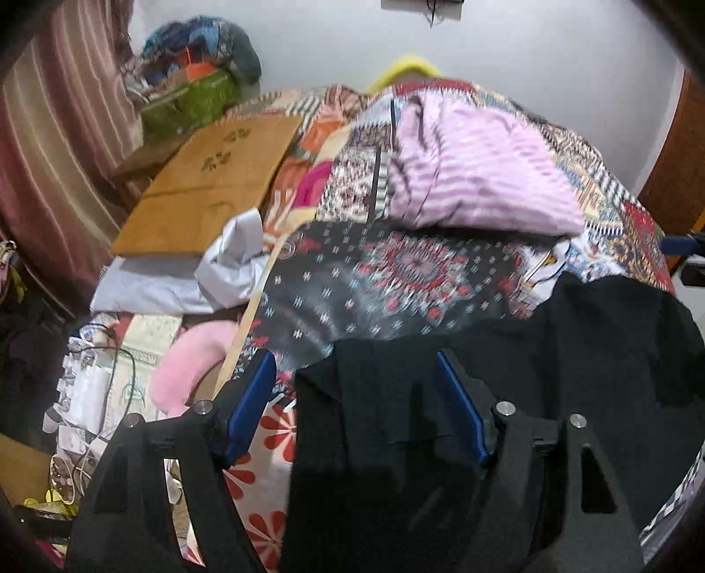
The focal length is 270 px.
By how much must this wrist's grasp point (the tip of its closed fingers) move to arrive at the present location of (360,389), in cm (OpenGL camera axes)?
(0.4, -2.2, -0.9)

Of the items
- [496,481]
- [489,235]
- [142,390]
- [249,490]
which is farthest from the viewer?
[142,390]

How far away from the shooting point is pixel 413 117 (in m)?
0.332

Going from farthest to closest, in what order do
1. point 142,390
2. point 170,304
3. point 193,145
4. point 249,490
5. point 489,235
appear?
point 193,145 > point 170,304 > point 142,390 > point 489,235 > point 249,490

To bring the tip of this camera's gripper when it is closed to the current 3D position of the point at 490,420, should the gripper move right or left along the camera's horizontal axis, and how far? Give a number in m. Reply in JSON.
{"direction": "right", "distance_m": 0.042}

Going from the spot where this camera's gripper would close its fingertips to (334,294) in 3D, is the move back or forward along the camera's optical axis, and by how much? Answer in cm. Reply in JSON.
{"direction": "forward", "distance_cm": 7.2}

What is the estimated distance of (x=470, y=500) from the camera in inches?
3.97

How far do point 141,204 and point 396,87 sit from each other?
783mm

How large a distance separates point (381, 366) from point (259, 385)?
0.258 feet

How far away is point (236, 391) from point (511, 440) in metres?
0.086

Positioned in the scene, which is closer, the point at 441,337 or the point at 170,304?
the point at 441,337

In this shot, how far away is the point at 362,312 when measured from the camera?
198 millimetres

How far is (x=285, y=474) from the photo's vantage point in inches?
4.63

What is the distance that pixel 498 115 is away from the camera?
12.53 inches

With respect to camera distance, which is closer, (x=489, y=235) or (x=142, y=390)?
(x=489, y=235)

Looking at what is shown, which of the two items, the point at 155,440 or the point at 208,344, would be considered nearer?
the point at 155,440

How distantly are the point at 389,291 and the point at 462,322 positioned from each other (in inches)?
2.56

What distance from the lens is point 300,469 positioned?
0.116m

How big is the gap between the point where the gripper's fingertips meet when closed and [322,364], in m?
0.030

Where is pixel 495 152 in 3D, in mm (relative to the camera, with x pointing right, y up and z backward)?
(176, 163, -273)

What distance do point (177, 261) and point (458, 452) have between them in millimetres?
476

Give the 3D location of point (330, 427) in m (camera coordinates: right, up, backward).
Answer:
(-0.012, -0.077, -0.131)

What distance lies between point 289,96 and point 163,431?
1073 mm

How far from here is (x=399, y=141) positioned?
12.03 inches

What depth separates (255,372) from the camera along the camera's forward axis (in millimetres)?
91

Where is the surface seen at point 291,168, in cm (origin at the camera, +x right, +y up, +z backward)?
(-13.9, 26.1, -55.5)

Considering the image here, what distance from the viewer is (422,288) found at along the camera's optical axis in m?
0.214
